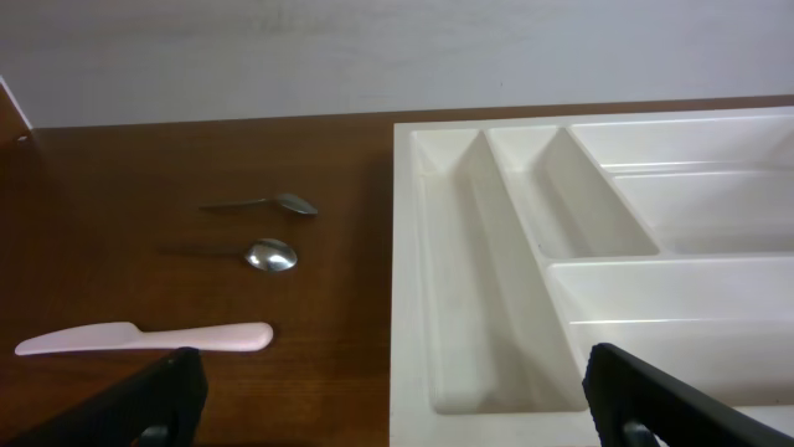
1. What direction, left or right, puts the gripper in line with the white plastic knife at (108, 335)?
Should be left.
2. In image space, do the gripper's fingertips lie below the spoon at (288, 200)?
Yes.
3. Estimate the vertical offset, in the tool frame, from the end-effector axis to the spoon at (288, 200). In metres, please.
The TCP, moving up or down in the gripper's own frame to center on the spoon at (288, 200), needs to go 0.080 metres down.
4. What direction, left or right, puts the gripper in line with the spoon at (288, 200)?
Should be left.
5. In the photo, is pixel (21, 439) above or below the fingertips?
In the photo, pixel (21, 439) is below the fingertips.
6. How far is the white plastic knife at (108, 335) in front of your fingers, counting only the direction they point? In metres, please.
About 0.145 metres.
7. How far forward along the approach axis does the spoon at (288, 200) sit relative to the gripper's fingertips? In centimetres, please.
29.4 centimetres in the pointing direction.
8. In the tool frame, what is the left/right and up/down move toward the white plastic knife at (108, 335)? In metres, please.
Move 0.202 metres to the left and 0.121 metres down.
